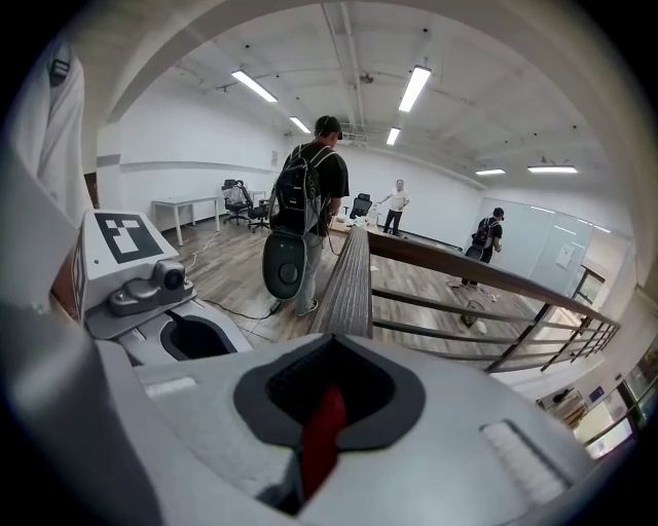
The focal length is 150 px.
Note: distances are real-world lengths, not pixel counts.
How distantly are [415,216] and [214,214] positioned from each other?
611.0 centimetres

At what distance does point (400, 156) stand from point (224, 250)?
5.564m

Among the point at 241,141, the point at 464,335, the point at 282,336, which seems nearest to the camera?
the point at 464,335

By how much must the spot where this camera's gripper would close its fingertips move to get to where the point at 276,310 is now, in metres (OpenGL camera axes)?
(-0.508, -0.407, -1.222)

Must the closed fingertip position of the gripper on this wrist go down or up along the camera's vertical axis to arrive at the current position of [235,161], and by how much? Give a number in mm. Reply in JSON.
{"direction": "up", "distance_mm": 2628}

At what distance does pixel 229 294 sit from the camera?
136.6cm

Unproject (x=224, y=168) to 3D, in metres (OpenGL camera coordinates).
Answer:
(-2.679, 2.253, -3.083)

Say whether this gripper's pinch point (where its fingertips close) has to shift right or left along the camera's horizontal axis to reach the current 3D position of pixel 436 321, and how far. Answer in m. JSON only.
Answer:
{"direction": "right", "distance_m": 1.172}

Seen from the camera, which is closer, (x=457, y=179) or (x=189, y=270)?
(x=189, y=270)

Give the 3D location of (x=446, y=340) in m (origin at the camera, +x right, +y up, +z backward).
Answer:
(1.146, -0.815, -1.268)

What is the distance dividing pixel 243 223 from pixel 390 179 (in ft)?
15.273

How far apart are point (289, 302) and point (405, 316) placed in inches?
47.76

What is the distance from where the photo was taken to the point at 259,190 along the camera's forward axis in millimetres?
4570

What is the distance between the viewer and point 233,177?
3458 mm

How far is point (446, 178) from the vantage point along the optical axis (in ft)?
14.174

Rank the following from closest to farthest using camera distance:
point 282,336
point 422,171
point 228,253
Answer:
1. point 282,336
2. point 228,253
3. point 422,171

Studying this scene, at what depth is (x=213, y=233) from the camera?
257.7 cm

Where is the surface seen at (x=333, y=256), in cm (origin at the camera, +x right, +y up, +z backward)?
(1.0, 6.1, -258.9)

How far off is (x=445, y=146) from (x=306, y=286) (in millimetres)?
5812

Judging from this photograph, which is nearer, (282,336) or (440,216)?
(282,336)

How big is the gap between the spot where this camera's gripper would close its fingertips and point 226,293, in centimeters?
166.2

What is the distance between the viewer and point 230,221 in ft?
11.153

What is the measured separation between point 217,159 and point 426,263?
4.452 m

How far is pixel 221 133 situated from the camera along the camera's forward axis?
2.544 m

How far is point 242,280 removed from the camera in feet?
5.230

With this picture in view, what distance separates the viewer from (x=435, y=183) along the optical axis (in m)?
4.472

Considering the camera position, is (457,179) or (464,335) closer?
(464,335)
